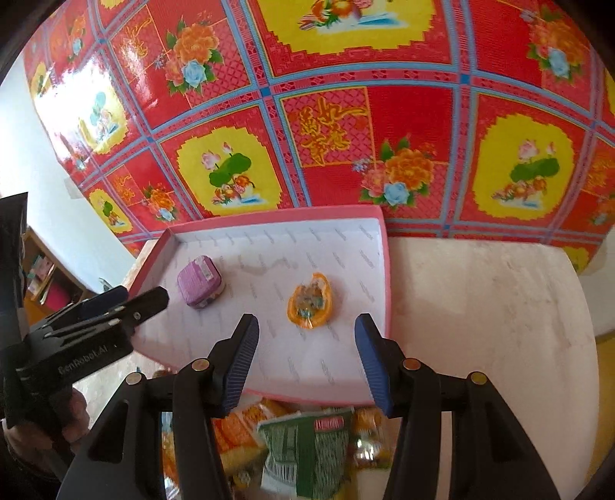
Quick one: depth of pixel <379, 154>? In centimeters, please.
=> It's about 17cm away.
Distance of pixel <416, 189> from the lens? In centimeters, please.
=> About 19cm.
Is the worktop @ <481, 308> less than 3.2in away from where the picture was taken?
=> No
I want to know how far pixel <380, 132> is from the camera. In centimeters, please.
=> Depth: 15cm.
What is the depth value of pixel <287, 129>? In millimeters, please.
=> 168mm or so.
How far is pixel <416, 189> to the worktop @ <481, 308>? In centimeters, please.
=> Around 12cm.
